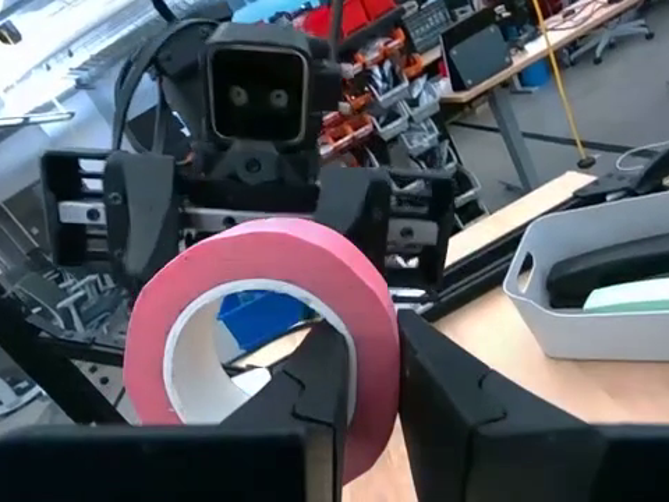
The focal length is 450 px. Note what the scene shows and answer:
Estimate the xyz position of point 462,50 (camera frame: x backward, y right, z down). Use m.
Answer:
(-1.981, 0.554, -0.869)

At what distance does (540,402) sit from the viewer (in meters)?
0.064

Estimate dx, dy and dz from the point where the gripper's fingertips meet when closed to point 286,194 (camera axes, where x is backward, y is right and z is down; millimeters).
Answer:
(-99, -30, -45)

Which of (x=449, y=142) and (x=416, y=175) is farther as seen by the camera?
(x=449, y=142)

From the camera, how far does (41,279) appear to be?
3913 mm

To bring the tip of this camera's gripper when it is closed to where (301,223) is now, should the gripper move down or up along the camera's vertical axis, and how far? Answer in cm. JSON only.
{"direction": "up", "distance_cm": 2.5}

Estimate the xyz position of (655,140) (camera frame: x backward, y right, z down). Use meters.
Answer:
(-2.397, 1.681, -0.579)

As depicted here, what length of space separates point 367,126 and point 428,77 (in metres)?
0.407

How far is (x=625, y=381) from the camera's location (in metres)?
0.368

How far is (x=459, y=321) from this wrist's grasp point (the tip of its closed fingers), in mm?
460

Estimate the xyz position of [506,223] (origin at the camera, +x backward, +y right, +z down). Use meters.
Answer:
(-0.677, 0.255, -0.040)

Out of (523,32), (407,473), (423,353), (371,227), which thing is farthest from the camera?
(523,32)

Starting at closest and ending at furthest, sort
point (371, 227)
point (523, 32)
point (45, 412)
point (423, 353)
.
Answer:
point (423, 353) < point (371, 227) < point (523, 32) < point (45, 412)

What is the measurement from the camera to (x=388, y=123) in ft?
6.840

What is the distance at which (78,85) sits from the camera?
14.153ft

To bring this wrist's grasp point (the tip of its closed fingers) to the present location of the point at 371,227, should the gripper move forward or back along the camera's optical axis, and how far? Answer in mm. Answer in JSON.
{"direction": "forward", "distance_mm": 79}

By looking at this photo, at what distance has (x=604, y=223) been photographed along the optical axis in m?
0.440

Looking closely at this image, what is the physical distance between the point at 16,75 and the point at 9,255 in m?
1.679

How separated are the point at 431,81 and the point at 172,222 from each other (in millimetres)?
2210

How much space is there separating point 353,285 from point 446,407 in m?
0.029

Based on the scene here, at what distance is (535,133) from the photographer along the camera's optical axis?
3.316 meters

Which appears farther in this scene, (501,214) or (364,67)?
(364,67)

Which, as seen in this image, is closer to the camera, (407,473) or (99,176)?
(99,176)

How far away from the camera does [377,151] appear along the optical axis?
211.9 centimetres

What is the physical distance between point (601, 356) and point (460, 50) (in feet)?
6.173

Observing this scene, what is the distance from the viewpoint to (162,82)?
0.255 m

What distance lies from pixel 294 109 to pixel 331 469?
0.577 feet
